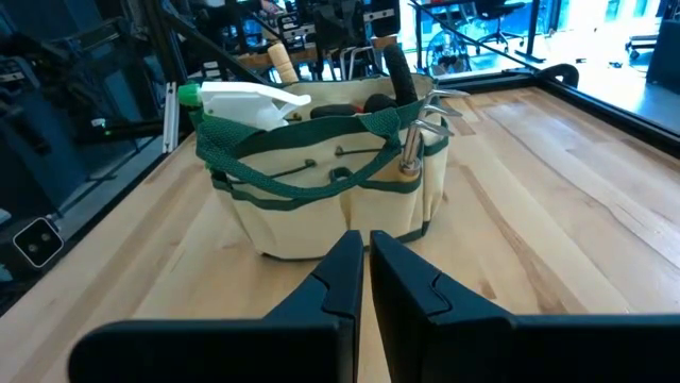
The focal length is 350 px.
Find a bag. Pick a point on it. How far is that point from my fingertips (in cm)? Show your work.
Where the fingertips would meet: at (372, 249), depth: about 10.9 cm
Bag: at (310, 184), depth: about 25.0 cm
Ahead = object depth - fingertip depth = 25.0 - 10.9 = 14.1 cm
Right of the fingertips: about -3.0 cm
Down from the fingertips: about -2.2 cm
Distance = sqrt(ahead^2 + right^2 + down^2) = sqrt(14.1^2 + (-3.0)^2 + (-2.2)^2) = 14.6 cm
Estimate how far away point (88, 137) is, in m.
0.771
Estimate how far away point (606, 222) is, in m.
0.323
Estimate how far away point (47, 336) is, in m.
0.295
